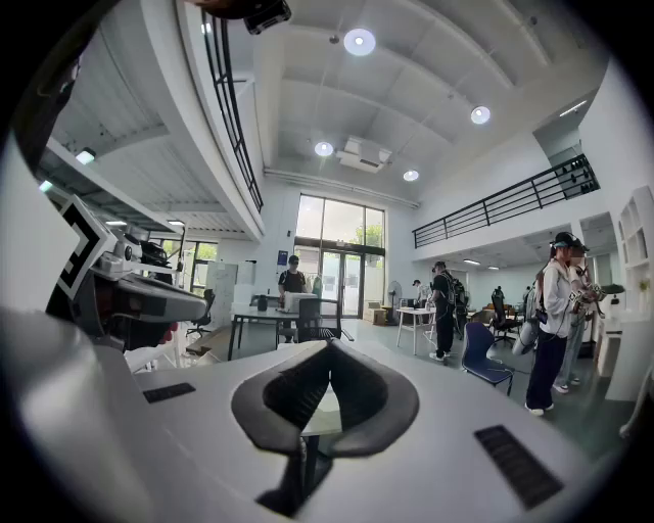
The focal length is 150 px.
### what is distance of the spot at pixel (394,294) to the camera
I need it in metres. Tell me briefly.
Roughly 5.35m.

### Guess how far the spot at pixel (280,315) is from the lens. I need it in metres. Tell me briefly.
Around 2.01m.

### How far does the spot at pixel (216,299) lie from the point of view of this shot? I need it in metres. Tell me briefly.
About 4.04m from the camera.

